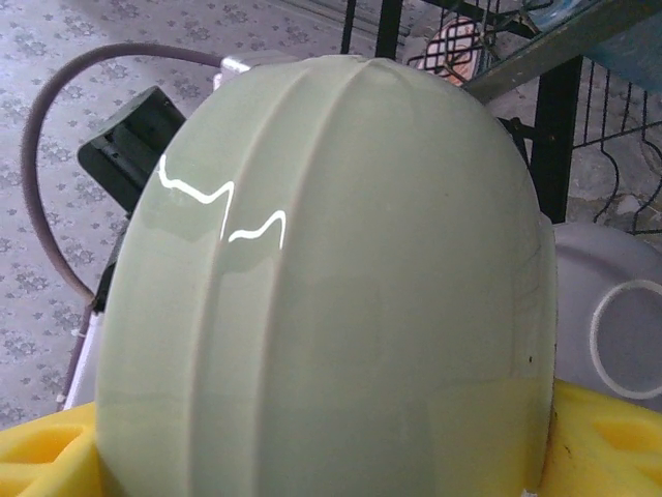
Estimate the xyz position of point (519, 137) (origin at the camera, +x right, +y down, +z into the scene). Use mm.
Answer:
(171, -102, 367)

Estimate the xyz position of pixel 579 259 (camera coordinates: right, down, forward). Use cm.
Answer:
(15.4, 0.6, 25.0)

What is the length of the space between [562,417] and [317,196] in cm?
5.8

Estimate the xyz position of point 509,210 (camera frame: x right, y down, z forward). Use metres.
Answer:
(0.032, -0.007, 0.074)

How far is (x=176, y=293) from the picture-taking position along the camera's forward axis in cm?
6.6

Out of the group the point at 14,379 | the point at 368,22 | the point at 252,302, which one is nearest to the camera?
the point at 252,302

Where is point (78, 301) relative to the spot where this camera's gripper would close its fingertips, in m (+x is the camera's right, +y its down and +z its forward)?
(-0.462, 0.060, 0.632)

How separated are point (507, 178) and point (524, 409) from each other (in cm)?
4.2

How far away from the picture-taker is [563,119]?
39.1 cm

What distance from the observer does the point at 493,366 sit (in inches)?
2.67

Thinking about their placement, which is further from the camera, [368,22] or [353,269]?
[368,22]

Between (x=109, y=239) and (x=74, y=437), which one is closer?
(x=74, y=437)

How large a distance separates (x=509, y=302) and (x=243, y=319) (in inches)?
1.78

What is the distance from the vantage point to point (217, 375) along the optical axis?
6.2 cm

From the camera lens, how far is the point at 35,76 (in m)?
0.700

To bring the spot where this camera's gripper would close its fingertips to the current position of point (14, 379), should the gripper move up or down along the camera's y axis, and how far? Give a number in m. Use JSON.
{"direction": "down", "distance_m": 0.191}

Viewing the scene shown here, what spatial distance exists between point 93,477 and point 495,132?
9.1 cm

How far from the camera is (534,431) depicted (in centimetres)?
6.7

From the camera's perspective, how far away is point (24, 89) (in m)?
0.695

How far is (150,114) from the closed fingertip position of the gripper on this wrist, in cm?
22.4

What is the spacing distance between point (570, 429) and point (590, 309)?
8.11 inches

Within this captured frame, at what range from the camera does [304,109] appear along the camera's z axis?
0.234ft

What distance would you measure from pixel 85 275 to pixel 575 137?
0.774m

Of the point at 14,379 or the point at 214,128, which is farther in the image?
the point at 14,379

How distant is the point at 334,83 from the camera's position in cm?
7.5

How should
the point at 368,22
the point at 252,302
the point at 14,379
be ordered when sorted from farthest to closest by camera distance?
the point at 368,22 > the point at 14,379 > the point at 252,302

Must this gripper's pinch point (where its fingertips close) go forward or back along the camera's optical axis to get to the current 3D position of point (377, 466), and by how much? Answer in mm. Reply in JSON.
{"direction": "back", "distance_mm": 33}
